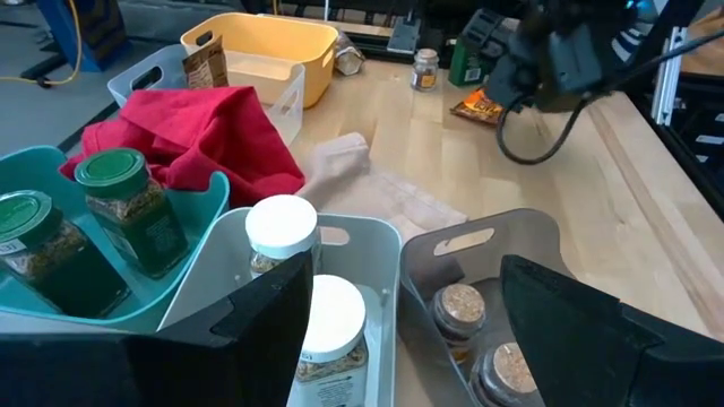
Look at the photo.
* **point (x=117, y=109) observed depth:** 224.2 centimeters.
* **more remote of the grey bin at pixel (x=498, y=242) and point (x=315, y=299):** The grey bin at pixel (x=498, y=242).
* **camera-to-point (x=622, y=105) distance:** 64.2 centimeters.
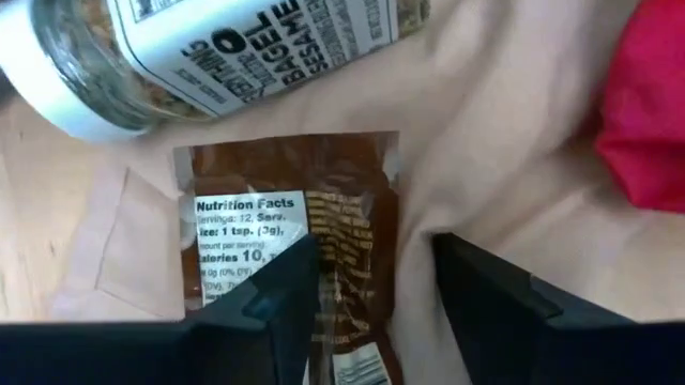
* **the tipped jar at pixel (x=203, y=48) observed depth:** 8.3 centimeters.
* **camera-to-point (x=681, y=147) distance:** 7.7 centimeters.
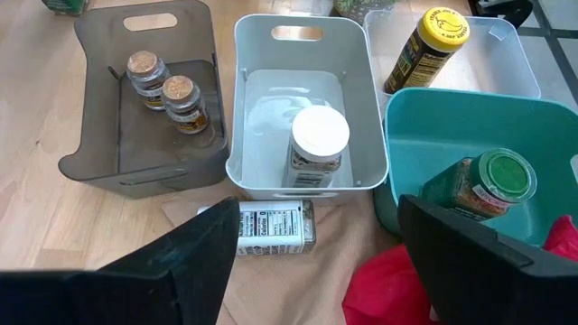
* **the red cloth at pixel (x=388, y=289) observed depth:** 25.9 centimeters.
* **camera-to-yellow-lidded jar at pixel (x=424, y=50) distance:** 29.8 centimeters.
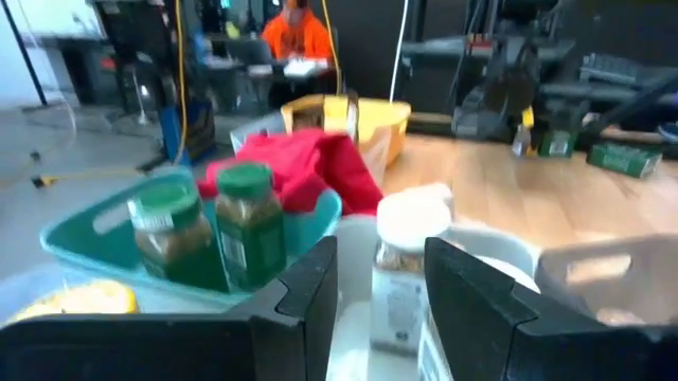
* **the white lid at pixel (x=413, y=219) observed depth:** 20.6 centimeters.
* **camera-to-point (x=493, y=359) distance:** 6.4 centimeters.
